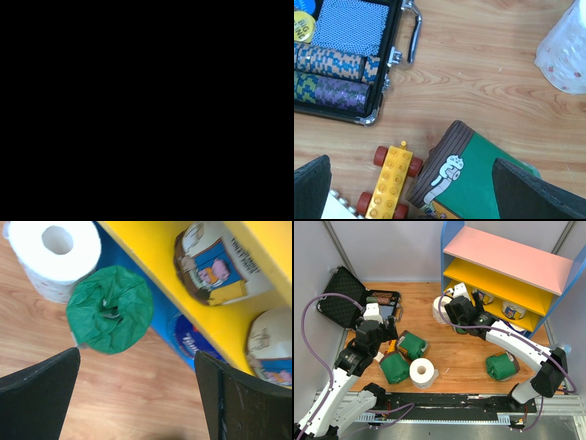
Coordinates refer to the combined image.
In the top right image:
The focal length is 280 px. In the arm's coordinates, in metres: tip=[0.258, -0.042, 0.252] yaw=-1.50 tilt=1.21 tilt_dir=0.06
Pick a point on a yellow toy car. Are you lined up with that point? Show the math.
Yellow toy car: pixel (390, 184)
Where the gripper would land, going straight down: (406, 195)
Error right in the picture ≈ -0.020 m
Error up in the picture ≈ 0.017 m
Picture right, in the arm's axes = (cos(yaw), sin(yaw)) = (cos(-1.50), sin(-1.50)) = (0.071, -0.997)
Picture up, in the arm's axes = (-sin(yaw), cos(yaw)) = (0.997, 0.071)
Move = error right × picture right + error up × picture up = -0.020 × (0.071, -0.997) + 0.017 × (0.997, 0.071) = (0.016, 0.021) m
New position = tip + move = (0.258, -0.042) + (0.016, 0.021) = (0.274, -0.021) m
Distance to move = √(0.016² + 0.021²) = 0.026 m
Lined up (within 0.02 m)? 0.026 ≥ 0.02, so no
